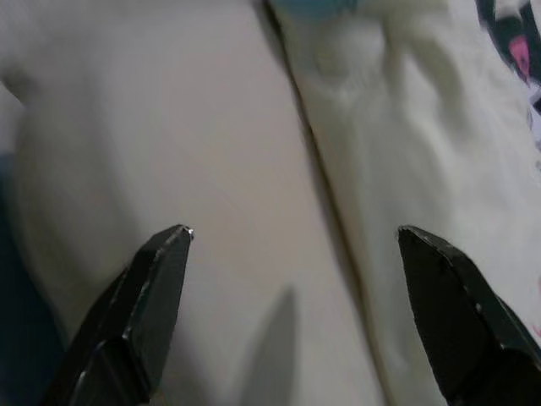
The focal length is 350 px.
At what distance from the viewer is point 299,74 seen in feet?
0.676

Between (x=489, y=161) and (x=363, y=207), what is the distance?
72 millimetres

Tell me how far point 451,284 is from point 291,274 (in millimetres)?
84

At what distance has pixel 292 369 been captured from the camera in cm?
13.6

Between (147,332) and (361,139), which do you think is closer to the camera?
(147,332)

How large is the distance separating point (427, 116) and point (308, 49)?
0.078 metres

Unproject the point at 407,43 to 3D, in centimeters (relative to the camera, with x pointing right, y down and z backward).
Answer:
(7.2, -8.5, -18.3)

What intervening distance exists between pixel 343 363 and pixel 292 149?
0.361 feet

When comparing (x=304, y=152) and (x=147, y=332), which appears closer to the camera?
(x=147, y=332)

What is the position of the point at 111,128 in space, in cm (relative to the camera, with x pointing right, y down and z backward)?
(-5.9, -2.7, -12.5)

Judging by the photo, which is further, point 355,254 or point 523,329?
point 355,254

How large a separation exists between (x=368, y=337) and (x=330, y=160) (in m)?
0.094

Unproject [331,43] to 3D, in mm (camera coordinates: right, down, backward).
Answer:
(33, -89, -192)

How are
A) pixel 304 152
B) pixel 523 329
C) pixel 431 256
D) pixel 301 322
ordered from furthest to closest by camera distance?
pixel 304 152
pixel 301 322
pixel 431 256
pixel 523 329

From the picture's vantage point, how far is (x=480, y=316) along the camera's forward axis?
7.0 cm

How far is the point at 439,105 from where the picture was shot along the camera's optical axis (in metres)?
0.180

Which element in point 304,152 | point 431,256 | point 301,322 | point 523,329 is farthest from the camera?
point 304,152

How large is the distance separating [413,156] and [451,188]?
0.94 inches

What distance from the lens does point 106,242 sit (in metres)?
0.117

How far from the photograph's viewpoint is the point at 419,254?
0.098 meters

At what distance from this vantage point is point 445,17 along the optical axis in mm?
195

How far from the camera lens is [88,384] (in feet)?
0.198

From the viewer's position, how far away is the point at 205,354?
0.118 metres
